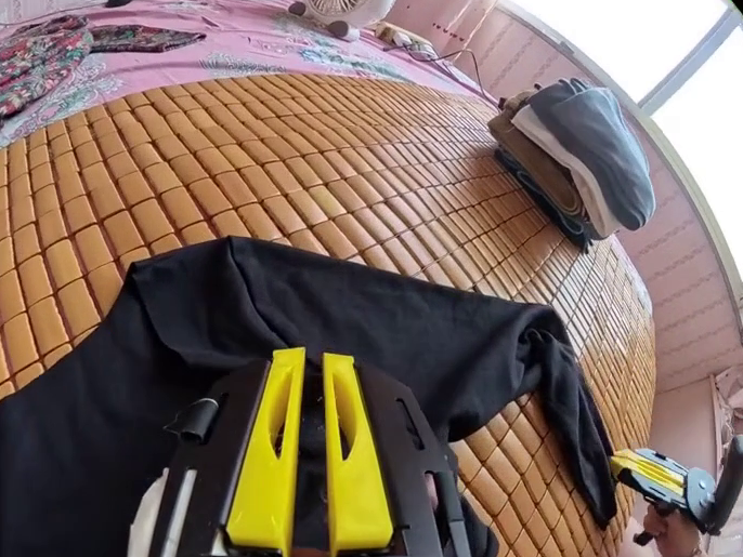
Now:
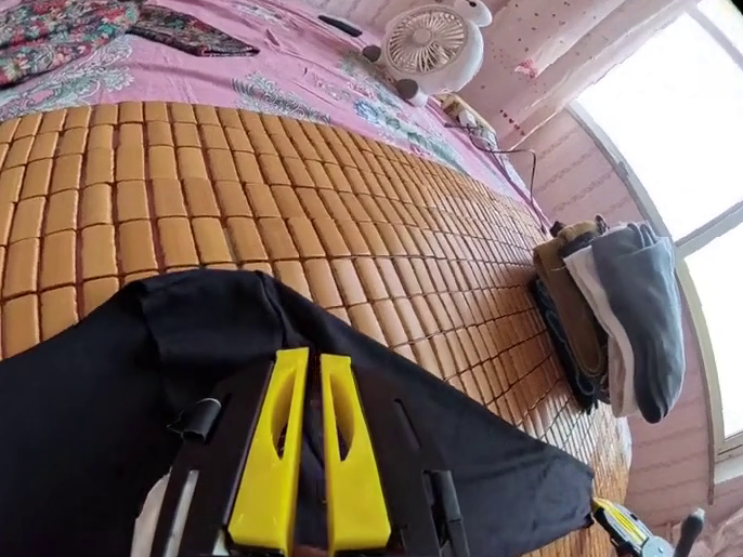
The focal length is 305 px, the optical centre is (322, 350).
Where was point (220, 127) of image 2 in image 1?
[208, 93]
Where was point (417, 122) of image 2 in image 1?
[357, 53]
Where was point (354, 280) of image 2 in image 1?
[345, 163]
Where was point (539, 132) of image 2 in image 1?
[477, 34]
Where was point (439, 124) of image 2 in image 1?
[377, 50]
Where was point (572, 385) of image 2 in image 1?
[561, 228]
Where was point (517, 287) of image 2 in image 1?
[483, 157]
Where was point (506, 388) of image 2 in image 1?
[493, 226]
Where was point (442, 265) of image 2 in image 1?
[411, 154]
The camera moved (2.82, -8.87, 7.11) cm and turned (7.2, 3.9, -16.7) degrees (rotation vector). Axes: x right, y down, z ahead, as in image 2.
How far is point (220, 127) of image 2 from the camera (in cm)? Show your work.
Match in image 1: (208, 93)
Lens distortion: too large to triangulate
Depth ~ 22.5 cm
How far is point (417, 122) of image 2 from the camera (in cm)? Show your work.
Match in image 1: (357, 53)
Lens distortion: too large to triangulate
Depth ~ 48.2 cm
